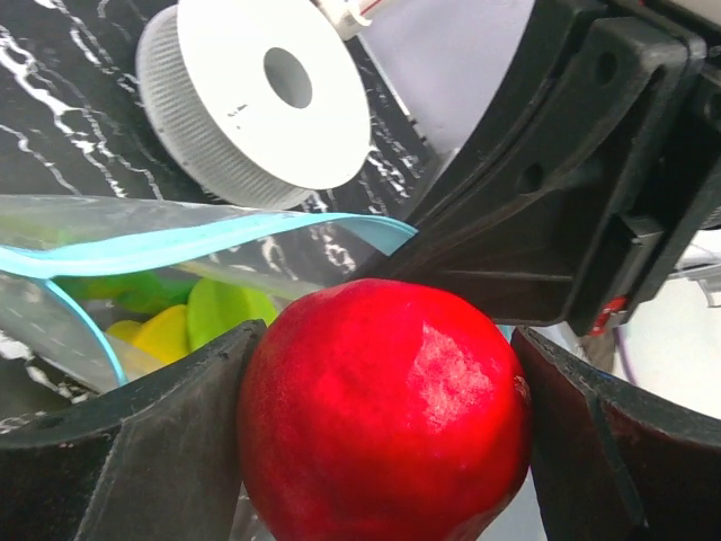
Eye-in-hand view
From where this photo was taken, how far away is point x=222, y=195?
approximately 420 millimetres

Which of point x=325, y=375 and point x=109, y=434 is at the greater distance from the camera?
point x=325, y=375

Tell me which of point x=303, y=65 and the red fruit at x=382, y=410 is more distant from the lens.
point x=303, y=65

Point x=406, y=340 — depth?
approximately 103 millimetres

Depth of point x=462, y=468 from the viewer?
approximately 96 millimetres

What is the Euclidean distance between point x=109, y=434 and the red fruit at x=382, y=410?
approximately 48 millimetres

please estimate depth for point x=274, y=348
approximately 113 millimetres

